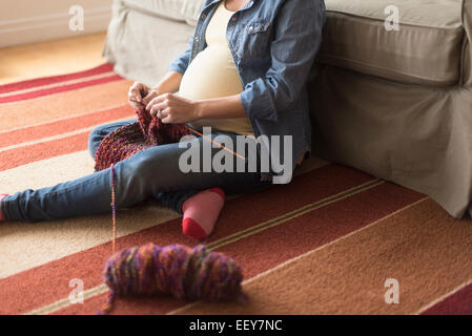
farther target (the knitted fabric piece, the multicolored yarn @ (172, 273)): The knitted fabric piece.
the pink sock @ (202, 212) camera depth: 2.12 m.
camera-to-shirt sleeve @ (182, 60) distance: 2.49 m.
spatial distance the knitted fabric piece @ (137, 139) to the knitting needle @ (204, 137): 0.24 m.
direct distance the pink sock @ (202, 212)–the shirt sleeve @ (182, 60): 0.58 m.
